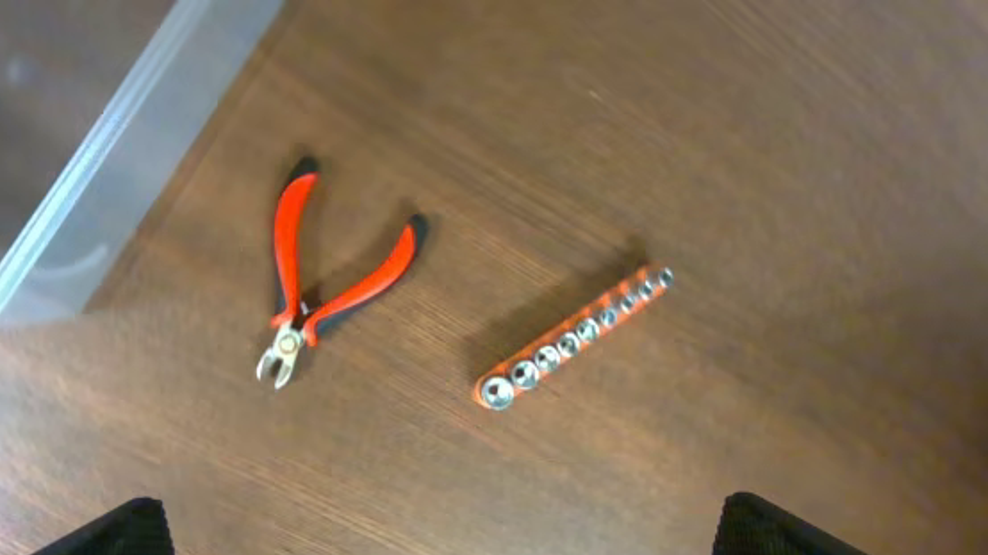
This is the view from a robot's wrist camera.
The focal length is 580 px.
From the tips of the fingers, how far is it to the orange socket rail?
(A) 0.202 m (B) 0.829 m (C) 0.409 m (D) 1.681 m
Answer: (A)
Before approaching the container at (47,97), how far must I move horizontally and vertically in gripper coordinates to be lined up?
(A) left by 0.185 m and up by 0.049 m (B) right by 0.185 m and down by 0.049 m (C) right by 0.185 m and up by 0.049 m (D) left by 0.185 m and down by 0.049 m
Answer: (A)
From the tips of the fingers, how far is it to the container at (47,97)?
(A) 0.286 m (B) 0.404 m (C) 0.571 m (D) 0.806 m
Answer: (A)
